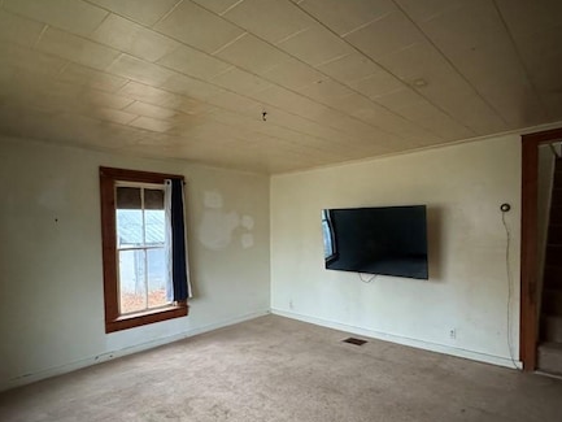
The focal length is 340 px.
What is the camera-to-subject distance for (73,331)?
3.83 meters

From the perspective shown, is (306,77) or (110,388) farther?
(110,388)

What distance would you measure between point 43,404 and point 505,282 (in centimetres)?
440

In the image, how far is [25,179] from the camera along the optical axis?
3.70 metres

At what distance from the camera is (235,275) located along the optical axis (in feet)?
17.6

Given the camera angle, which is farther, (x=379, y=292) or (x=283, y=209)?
(x=283, y=209)

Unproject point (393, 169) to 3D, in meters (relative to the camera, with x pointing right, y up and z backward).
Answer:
(1.45, 0.51, -4.24)

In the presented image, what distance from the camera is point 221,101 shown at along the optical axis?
103 inches

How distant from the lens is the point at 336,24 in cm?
164

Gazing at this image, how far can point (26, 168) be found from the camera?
146 inches

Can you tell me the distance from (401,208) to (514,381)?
205 centimetres

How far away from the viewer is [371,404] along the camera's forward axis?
8.62ft

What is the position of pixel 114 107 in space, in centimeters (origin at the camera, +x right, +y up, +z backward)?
(-121, 75, -280)

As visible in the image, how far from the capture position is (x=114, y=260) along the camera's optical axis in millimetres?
4200

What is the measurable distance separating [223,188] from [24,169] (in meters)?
2.30

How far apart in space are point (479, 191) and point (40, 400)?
4.61 metres

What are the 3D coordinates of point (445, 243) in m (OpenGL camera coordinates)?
(1.89, -0.38, -3.68)

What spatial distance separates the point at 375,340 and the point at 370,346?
22cm

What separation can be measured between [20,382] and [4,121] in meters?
2.41

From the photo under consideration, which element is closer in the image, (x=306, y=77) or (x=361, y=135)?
(x=306, y=77)

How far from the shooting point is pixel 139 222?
4531 millimetres

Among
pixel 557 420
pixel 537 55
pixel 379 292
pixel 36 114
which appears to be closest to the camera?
pixel 537 55

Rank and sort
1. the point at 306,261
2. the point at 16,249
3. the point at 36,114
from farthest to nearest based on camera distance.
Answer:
the point at 306,261
the point at 16,249
the point at 36,114
